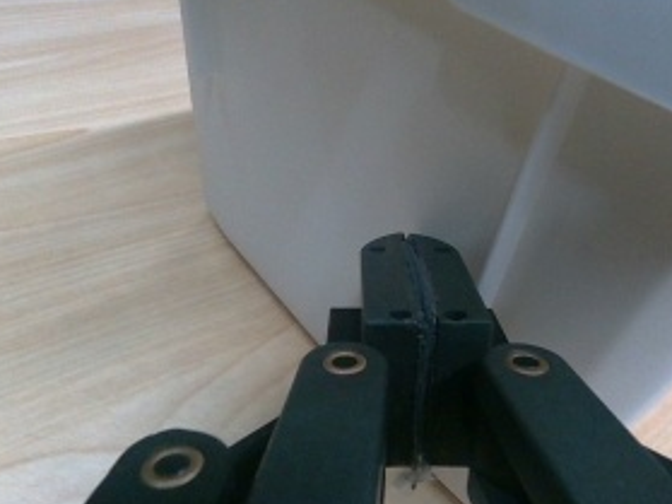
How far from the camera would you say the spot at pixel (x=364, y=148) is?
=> I'd estimate 10.6 cm.
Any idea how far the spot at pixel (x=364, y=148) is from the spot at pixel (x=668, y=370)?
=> It's about 6.7 cm.
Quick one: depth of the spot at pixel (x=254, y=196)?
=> 17.0 cm or so.
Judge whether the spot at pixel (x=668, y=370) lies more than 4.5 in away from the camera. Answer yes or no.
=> no
